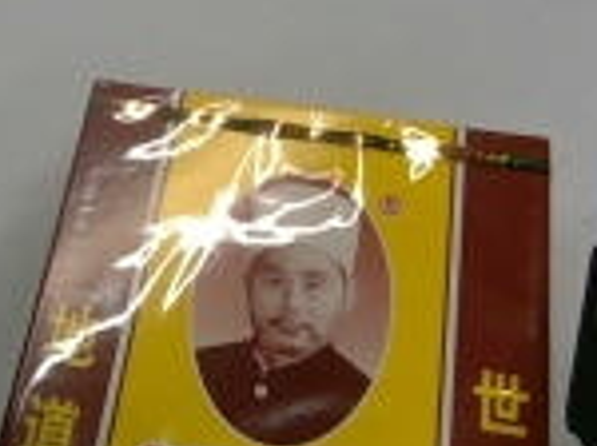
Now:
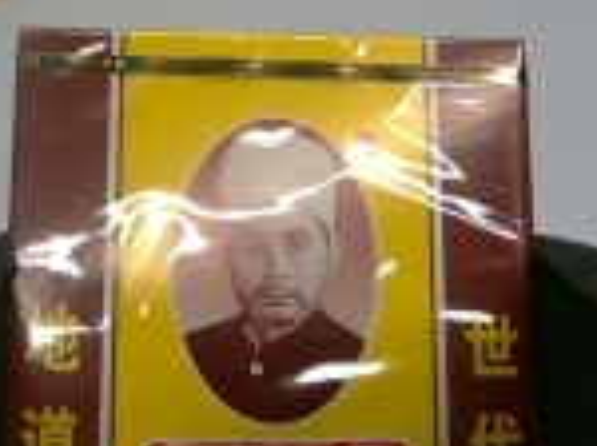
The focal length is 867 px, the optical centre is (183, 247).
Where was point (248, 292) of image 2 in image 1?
moved
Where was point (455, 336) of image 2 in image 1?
moved
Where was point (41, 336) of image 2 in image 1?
moved
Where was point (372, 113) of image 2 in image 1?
moved
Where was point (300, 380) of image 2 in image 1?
moved
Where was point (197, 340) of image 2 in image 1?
moved
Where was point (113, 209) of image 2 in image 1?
moved
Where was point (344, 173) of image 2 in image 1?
moved
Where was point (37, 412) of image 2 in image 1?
moved
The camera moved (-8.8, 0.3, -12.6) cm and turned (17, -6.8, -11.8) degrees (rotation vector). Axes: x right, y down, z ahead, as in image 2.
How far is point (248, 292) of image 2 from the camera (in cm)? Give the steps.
Same point in image 1: it moved, so can't triangulate
Depth: about 8.9 cm
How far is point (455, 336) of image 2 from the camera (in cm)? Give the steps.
Same point in image 1: it moved, so can't triangulate
Depth: about 8.8 cm
